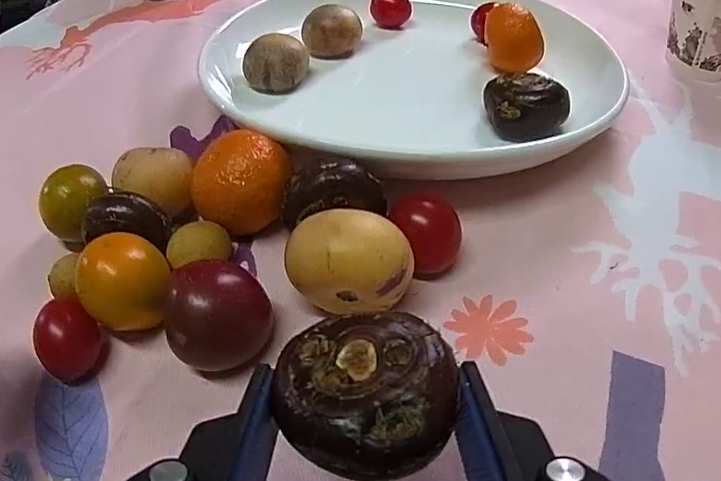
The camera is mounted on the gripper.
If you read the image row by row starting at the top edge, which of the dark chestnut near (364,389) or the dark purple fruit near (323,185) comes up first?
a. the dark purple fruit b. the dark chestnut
a. the dark purple fruit
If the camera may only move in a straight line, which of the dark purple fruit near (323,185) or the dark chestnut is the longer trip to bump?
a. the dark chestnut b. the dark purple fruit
b. the dark purple fruit
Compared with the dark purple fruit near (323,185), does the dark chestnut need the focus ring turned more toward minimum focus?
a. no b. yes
b. yes
